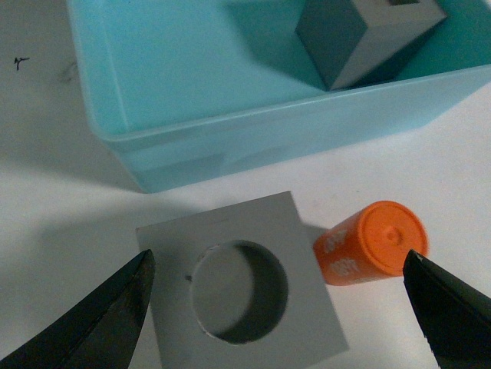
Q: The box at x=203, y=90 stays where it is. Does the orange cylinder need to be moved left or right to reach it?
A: Left
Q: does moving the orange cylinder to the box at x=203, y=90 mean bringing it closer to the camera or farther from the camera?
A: Farther
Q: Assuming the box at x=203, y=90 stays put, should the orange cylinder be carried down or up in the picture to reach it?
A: Up
